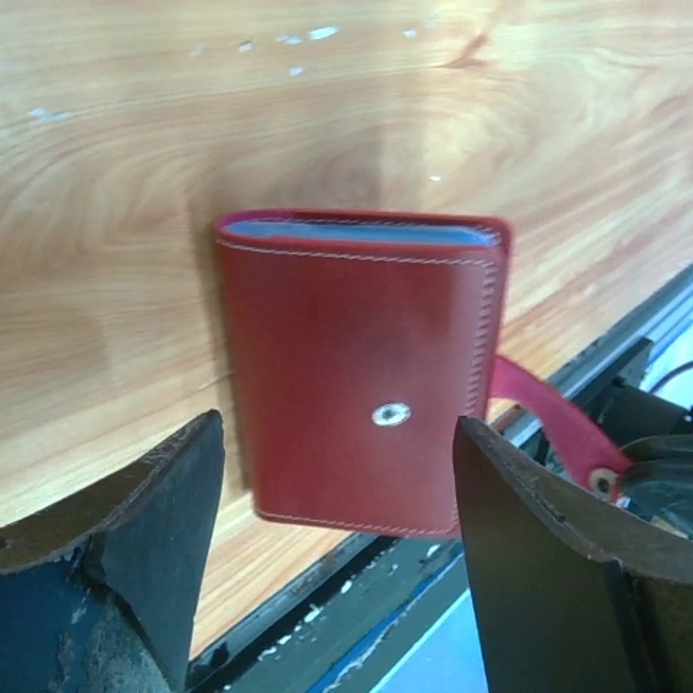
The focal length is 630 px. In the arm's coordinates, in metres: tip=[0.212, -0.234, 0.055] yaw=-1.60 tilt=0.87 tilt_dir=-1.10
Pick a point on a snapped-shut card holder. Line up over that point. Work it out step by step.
Snapped-shut card holder: pixel (364, 292)
Going straight down, the gripper lands at: (206, 348)
Offset right in the image ~ 0.022 m
Offset up in the image ~ 0.024 m
Image right, in the arm's axes = (cos(yaw), sin(yaw)) = (cos(-1.60), sin(-1.60)) = (-0.029, -1.000)
Image up, in the arm's axes = (-sin(yaw), cos(yaw)) = (1.000, -0.029)
Move = offset right * image right + offset up * image up = 0.022 * (-0.029, -1.000) + 0.024 * (1.000, -0.029) = (0.023, -0.023) m
New position = tip + move = (0.212, -0.234) + (0.023, -0.023) = (0.235, -0.257) m
Distance to move = sqrt(0.023**2 + (-0.023)**2) = 0.033 m
Already lined up (within 0.02 m)? 0.033 >= 0.02, so no
